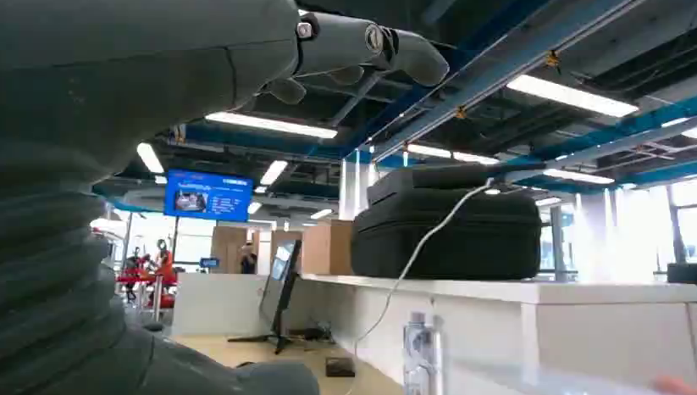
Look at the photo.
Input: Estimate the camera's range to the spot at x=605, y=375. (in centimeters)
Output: Around 28.1 centimeters.
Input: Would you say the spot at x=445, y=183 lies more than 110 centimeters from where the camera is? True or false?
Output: False.
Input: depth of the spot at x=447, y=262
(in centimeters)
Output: Around 41.7 centimeters.
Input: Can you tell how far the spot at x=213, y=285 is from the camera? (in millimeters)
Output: Around 1369 millimeters.
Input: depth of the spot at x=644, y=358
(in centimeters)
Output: Around 29.4 centimeters.
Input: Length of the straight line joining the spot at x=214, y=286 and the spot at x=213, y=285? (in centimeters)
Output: Around 0.7 centimeters.
